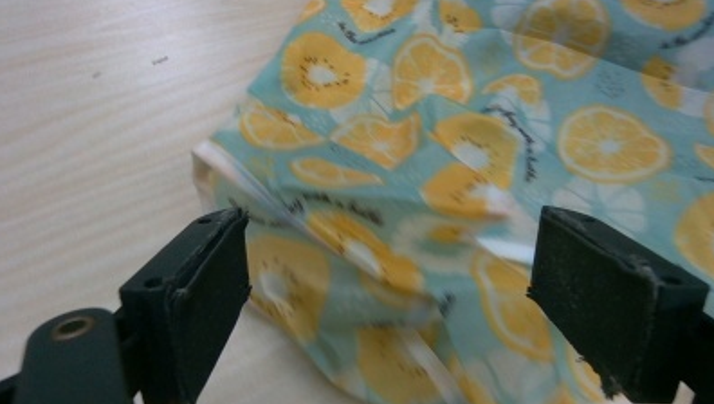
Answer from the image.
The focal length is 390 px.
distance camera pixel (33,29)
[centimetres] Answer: I'd estimate 22.0 cm.
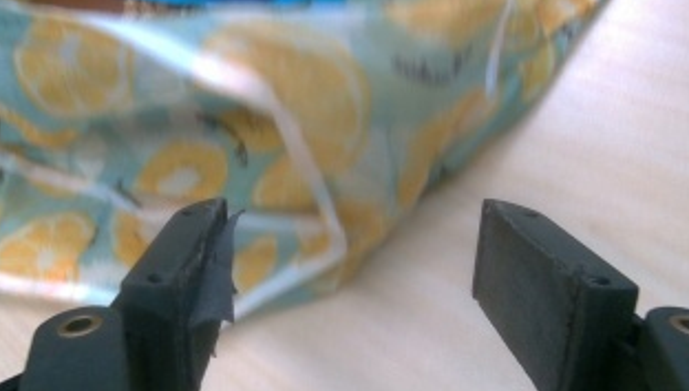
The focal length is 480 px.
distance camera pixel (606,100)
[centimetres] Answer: I'd estimate 23.8 cm.
